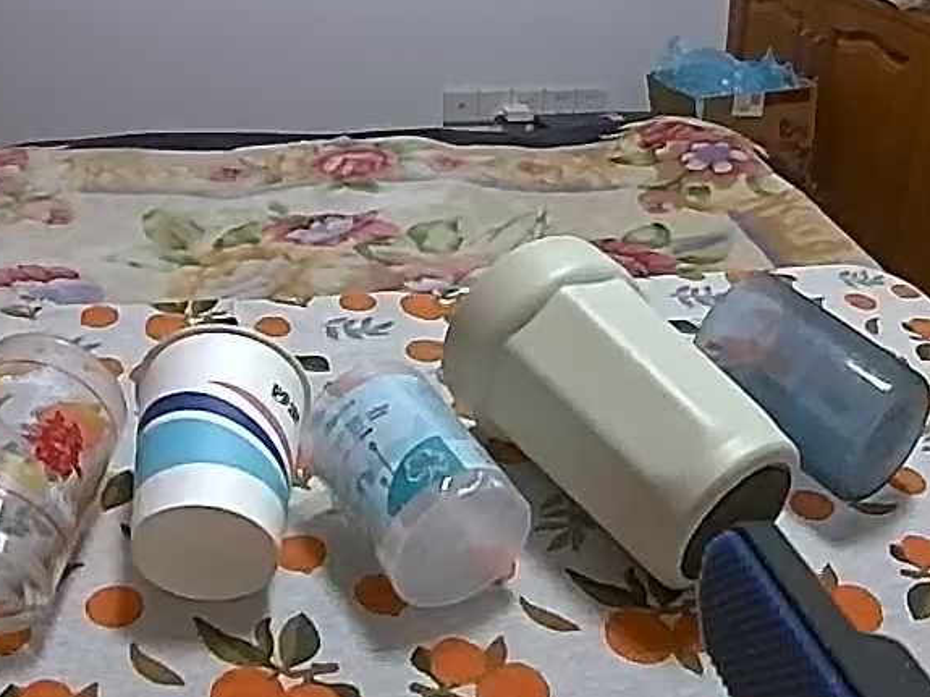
<question>Toward the blue translucent cup: must the large cream tumbler shift left or right in the frame?</question>
<answer>right</answer>
<question>If the large cream tumbler stays put, which way does the blue label go to reach it, right or left?</question>
<answer>right</answer>
<question>To land on the blue translucent cup, should the blue label move up or down on screen?</question>
<answer>up</answer>
<question>Is the blue label more than 10 centimetres in width?</question>
<answer>Nope</answer>
